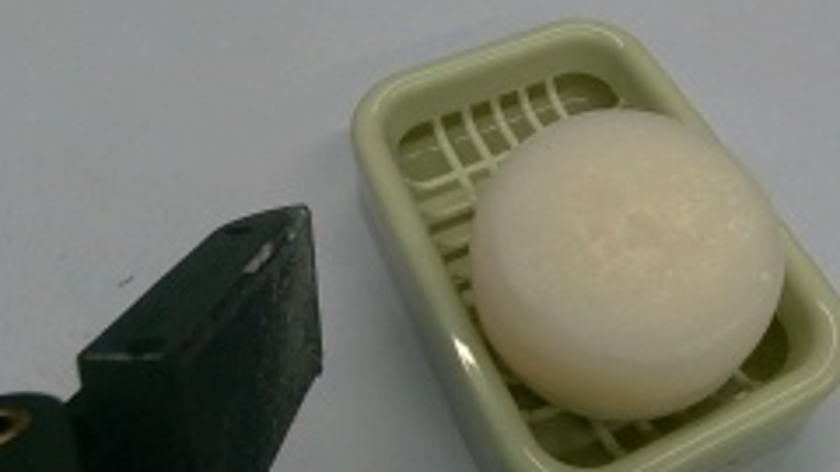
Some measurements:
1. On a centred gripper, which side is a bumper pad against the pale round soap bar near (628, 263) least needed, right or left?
Left
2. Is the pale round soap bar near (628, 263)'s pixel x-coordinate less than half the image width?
No
